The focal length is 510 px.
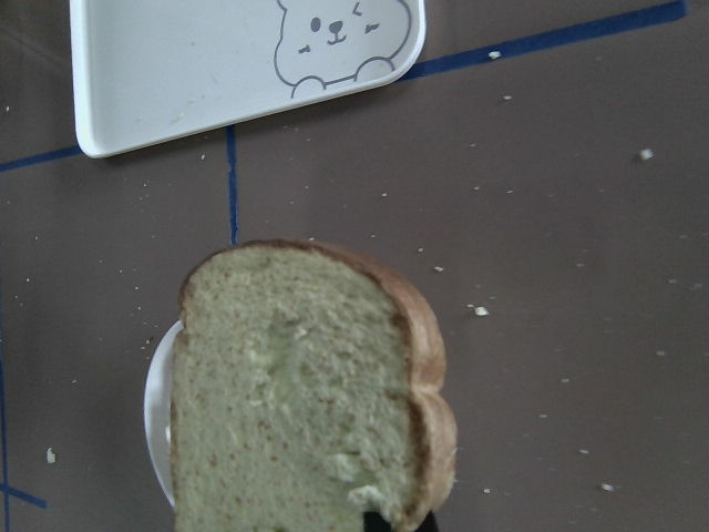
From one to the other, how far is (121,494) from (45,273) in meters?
0.26

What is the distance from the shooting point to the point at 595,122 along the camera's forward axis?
0.947 feet

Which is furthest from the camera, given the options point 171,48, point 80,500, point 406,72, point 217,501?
point 80,500

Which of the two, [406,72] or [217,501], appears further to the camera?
[406,72]

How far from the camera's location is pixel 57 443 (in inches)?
22.62

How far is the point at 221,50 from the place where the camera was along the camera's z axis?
1.408ft

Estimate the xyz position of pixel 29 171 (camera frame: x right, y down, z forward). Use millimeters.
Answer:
(-377, -108, 590)

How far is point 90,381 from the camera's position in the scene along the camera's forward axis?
1.768 feet

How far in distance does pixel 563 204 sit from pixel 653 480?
0.16 meters

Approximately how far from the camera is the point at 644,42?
0.28 metres

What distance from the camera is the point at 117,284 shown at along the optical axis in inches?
20.10

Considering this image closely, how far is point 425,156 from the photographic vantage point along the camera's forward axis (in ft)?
1.12

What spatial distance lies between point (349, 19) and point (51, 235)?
0.42 metres

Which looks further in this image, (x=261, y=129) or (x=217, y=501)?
(x=261, y=129)

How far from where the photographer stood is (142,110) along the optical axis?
0.48m

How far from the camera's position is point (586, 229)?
292 mm

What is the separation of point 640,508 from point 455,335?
13.8cm

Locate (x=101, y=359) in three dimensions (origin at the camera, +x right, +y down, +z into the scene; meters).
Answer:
(-0.262, 0.098, 0.528)

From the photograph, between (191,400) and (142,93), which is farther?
(142,93)

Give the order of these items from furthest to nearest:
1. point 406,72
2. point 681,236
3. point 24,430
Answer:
1. point 24,430
2. point 406,72
3. point 681,236

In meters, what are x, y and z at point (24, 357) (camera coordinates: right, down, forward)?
(-0.392, 0.110, 0.605)

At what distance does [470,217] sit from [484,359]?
0.09 m

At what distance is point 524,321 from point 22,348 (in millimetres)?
584
